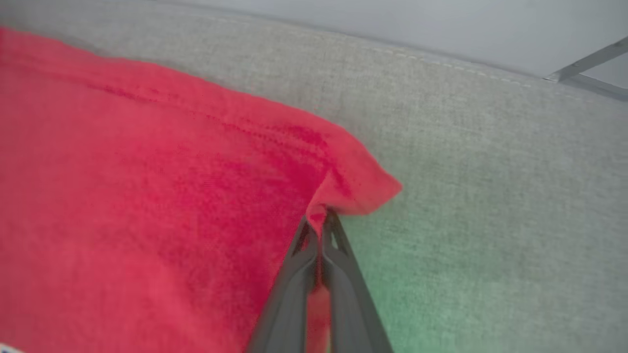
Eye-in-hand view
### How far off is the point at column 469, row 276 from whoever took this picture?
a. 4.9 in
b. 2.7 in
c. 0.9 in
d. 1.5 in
a

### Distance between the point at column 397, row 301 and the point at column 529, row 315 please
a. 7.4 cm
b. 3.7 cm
a

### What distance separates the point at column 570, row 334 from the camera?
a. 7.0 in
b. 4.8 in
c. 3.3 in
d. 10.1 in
b

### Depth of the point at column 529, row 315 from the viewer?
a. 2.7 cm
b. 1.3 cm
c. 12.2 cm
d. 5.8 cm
c

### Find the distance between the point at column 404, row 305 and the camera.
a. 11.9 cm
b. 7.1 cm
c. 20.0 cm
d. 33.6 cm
a

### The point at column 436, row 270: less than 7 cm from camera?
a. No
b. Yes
a

